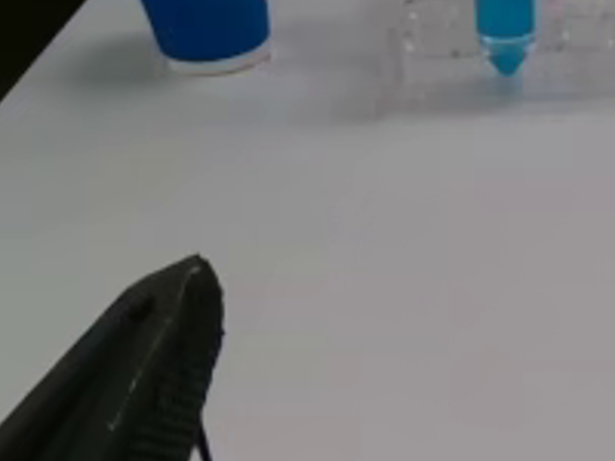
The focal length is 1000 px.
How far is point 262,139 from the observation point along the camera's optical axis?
0.485 m

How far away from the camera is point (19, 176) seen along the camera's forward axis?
49.0 centimetres

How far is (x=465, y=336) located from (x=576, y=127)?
0.499 ft

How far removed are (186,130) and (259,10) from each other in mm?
84

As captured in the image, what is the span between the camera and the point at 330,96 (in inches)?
20.03

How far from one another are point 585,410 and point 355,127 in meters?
0.215

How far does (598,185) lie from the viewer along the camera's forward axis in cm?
40.8

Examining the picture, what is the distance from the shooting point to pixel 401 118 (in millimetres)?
479

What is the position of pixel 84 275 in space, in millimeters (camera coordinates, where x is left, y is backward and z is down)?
(84, -414, 19)

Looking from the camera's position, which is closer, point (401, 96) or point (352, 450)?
point (352, 450)

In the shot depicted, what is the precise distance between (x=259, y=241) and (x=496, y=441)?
0.149 m

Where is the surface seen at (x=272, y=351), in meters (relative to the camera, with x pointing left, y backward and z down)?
(0.011, -0.355, 0.043)

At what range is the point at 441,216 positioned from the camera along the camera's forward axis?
1.334ft

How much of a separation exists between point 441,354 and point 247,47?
0.260 m

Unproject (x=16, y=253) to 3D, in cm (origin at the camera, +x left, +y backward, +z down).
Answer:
(11.5, -43.5, 1.1)

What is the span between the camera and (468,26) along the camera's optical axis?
47.1cm

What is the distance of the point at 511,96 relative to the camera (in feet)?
1.572

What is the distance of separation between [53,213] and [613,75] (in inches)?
10.28

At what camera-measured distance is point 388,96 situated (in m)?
0.494
